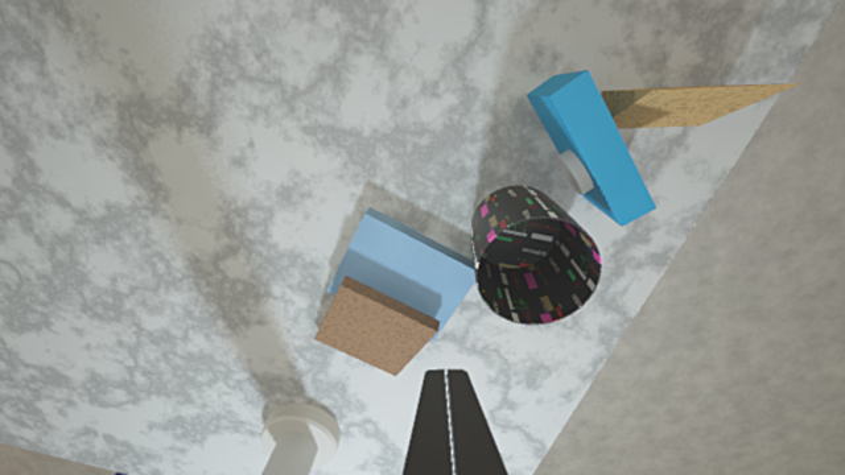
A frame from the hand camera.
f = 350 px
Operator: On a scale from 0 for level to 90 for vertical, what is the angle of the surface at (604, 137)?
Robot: About 0°
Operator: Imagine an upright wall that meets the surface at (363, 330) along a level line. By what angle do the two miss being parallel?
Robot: About 73°
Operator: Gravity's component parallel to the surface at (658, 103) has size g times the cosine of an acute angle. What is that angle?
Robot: About 22°
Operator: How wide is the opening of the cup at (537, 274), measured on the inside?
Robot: About 7.7 centimeters
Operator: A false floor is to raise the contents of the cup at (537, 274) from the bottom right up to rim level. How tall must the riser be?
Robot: About 7.9 centimeters
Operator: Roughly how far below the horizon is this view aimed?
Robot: About 67°
